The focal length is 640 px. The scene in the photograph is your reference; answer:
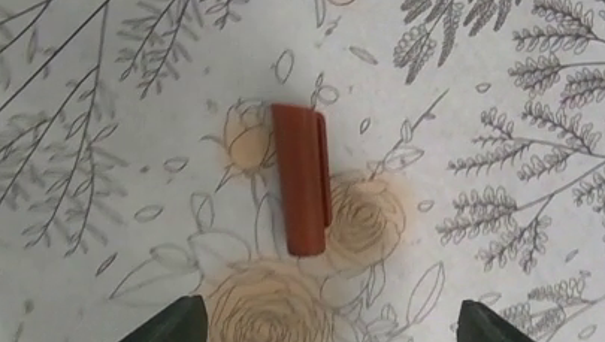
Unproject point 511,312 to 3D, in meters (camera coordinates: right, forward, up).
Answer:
(0.066, 0.195, -0.045)

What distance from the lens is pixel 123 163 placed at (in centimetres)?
17.7

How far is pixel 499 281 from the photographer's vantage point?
19.3cm

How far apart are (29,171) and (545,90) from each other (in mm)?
145

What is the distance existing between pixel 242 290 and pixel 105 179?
0.049 metres

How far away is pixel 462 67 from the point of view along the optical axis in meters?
0.182

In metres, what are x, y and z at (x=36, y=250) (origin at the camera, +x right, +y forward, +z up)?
(-0.072, 0.178, -0.022)

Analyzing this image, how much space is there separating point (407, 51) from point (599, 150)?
6.7 centimetres

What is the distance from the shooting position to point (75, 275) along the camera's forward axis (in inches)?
7.08

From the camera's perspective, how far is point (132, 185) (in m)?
0.178

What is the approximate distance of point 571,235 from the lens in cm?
19.3

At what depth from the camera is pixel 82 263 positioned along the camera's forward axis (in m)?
0.180

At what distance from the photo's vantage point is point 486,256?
0.191 m

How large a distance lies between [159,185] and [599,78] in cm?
13.1

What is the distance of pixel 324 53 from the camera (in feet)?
0.583

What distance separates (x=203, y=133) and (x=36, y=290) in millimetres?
64

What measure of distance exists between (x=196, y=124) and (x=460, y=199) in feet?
0.258

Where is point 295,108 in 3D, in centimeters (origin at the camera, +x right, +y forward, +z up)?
(-0.2, 17.0, 1.6)
